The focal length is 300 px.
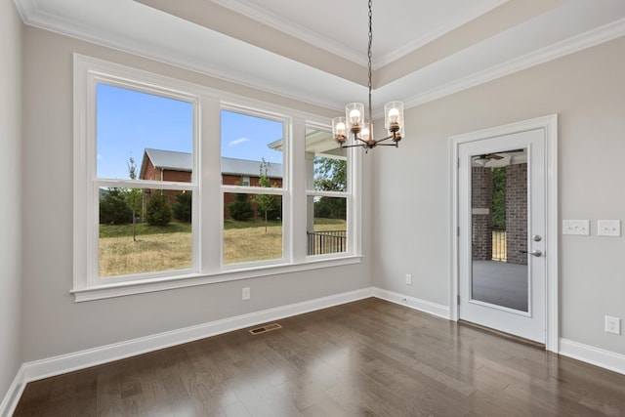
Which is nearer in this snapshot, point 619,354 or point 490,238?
point 619,354

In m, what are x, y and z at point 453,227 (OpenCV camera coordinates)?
(1.68, 0.22, 3.52)

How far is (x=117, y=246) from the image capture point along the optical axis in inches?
106

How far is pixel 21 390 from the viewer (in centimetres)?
212

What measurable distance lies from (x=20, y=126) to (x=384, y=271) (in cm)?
419

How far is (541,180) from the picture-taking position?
2848 millimetres

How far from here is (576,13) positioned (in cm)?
223

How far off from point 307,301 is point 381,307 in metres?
1.03

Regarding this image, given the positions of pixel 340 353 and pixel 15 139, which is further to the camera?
pixel 340 353

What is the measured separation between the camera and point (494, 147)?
318 cm

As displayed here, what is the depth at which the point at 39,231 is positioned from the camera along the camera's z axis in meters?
2.30

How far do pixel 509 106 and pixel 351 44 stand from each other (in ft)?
5.86

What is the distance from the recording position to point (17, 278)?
211cm

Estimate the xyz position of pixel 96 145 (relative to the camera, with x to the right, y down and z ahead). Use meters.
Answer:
(-1.90, -0.55, 2.59)

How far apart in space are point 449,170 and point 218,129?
272cm

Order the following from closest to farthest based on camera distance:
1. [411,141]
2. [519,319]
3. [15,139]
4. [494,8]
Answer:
[15,139] → [494,8] → [519,319] → [411,141]

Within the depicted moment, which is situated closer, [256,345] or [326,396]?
[326,396]

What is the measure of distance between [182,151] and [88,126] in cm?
79

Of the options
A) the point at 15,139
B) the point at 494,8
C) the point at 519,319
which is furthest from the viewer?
the point at 519,319

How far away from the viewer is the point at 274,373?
238 centimetres

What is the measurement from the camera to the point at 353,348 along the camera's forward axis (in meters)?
2.83

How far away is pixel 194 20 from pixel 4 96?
1390mm

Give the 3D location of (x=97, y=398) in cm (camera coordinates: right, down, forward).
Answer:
(-150, 133, 206)
